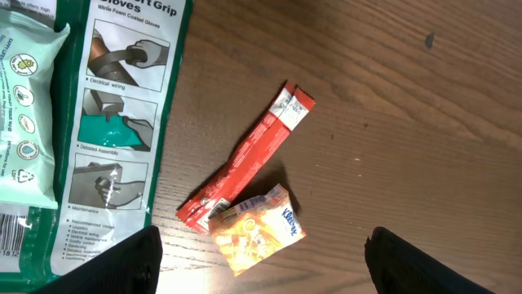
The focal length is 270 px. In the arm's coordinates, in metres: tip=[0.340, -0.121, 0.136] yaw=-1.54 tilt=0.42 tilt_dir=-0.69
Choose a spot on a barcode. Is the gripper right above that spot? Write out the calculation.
Barcode: pixel (11, 228)
Going straight down, the gripper lands at: (215, 161)
Gap right in the picture ~ -0.148 m
Gap up in the picture ~ -0.041 m
Picture right, in the arm's axes = (cos(yaw), sin(yaw)) = (cos(-1.54), sin(-1.54)) = (0.031, -1.000)
Picture up, in the arm's axes = (-sin(yaw), cos(yaw)) = (1.000, 0.031)
Move = gap right * picture right + gap up * picture up = -0.148 * (0.031, -1.000) + (-0.041) * (1.000, 0.031) = (-0.046, 0.147) m
New position = tip + move = (0.340, -0.121) + (-0.046, 0.147) = (0.294, 0.026) m
Length of the move = sqrt((-0.046)**2 + 0.147**2) = 0.154 m
Lined up (within 0.02 m)? 0.154 >= 0.02, so no
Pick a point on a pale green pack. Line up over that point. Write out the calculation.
Pale green pack: pixel (31, 43)
Going straight down, the gripper lands at: (215, 161)
Gap right in the picture ~ -0.111 m
Gap up in the picture ~ 0.083 m
Picture right, in the arm's axes = (cos(yaw), sin(yaw)) = (cos(-1.54), sin(-1.54)) = (0.031, -1.000)
Picture up, in the arm's axes = (-sin(yaw), cos(yaw)) = (1.000, 0.031)
Move = gap right * picture right + gap up * picture up = -0.111 * (0.031, -1.000) + 0.083 * (1.000, 0.031) = (0.080, 0.114) m
New position = tip + move = (0.340, -0.121) + (0.080, 0.114) = (0.420, -0.007) m
Length of the move = sqrt(0.080**2 + 0.114**2) = 0.139 m
Lined up to begin with (within 0.02 m)? 0.139 >= 0.02, so no
